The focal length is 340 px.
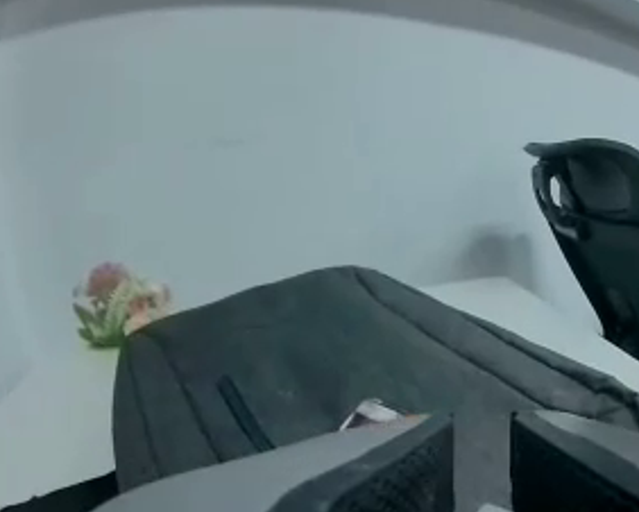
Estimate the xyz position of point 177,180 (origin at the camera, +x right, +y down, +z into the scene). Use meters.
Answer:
(-0.300, -0.151, 0.756)

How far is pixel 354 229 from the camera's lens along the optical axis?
789mm

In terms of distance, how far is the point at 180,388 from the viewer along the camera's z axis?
0.302 meters

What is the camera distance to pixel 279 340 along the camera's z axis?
35.9 cm

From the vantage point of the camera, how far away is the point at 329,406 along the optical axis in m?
0.281

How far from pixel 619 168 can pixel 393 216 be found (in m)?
0.503

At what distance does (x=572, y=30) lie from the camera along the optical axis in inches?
26.13

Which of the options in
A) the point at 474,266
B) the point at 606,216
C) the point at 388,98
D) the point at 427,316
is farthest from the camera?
the point at 474,266

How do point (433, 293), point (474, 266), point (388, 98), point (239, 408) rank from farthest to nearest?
1. point (474, 266)
2. point (388, 98)
3. point (433, 293)
4. point (239, 408)

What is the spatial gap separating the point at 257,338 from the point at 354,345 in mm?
100

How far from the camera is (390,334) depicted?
13.17 inches

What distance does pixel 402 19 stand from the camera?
67.9cm

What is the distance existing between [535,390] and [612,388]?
0.208ft

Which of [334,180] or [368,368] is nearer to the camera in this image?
[368,368]

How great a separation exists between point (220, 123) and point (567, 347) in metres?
0.753

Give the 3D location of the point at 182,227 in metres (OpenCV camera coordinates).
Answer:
(-0.292, -0.057, 0.780)

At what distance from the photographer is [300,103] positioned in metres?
0.725

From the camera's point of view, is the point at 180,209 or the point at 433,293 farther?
the point at 180,209

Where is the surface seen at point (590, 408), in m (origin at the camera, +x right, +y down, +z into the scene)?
(0.185, 0.120, 0.184)

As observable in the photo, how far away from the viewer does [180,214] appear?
2.533 ft

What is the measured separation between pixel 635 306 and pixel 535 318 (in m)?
0.281

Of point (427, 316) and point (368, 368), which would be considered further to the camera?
point (427, 316)

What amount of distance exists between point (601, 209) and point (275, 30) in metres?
0.734
